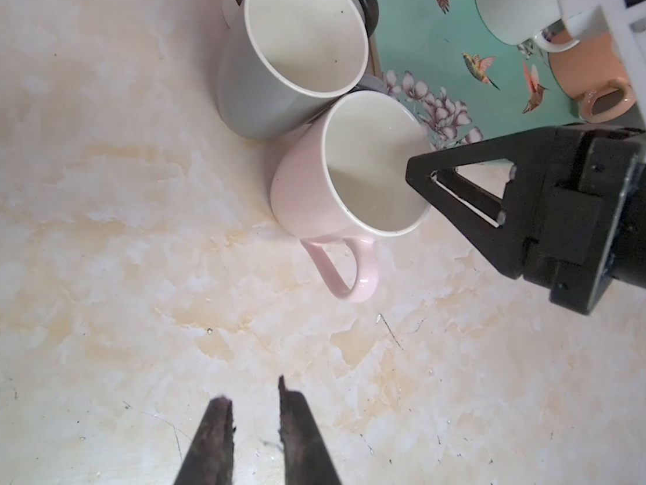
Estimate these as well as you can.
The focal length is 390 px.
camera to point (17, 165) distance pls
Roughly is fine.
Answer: 212 mm
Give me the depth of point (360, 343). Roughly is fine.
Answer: 330 mm
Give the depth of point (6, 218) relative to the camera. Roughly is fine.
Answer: 207 mm
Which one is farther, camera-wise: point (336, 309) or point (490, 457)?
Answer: point (490, 457)
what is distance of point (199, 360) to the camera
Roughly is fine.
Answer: 262 mm
